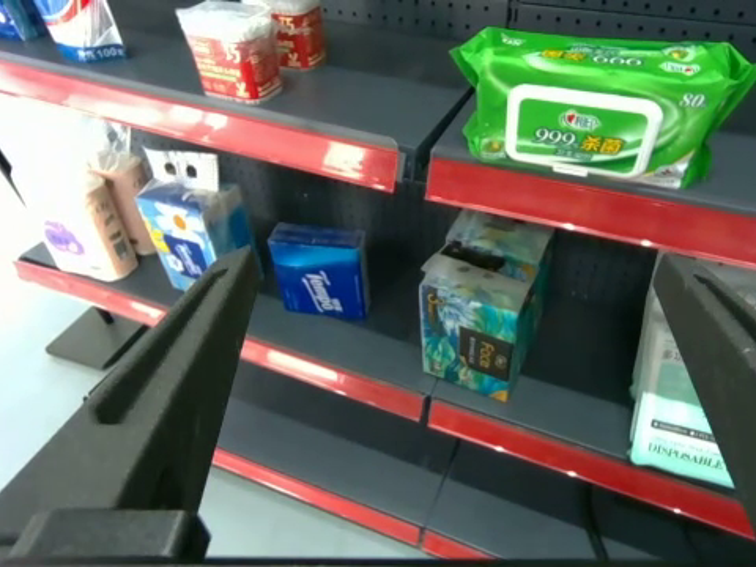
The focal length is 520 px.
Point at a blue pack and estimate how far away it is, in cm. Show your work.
Position in the image: (315, 271)
Edge pixels: (273, 266), (366, 276)
Apparent size = √((366 - 273)² + (276 - 266)²) = 94 px
Physical size ≈ 14.9 cm
Distance from the camera = focal length · physical size / apparent size = 520 · 14.9 / 94 = 82.4 cm
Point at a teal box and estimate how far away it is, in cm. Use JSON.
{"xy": [481, 307], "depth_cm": 63.6}
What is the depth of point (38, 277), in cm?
110.9
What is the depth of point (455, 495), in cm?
102.7
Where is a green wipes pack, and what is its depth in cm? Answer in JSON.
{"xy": [604, 103], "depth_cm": 38.4}
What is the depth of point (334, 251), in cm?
78.4
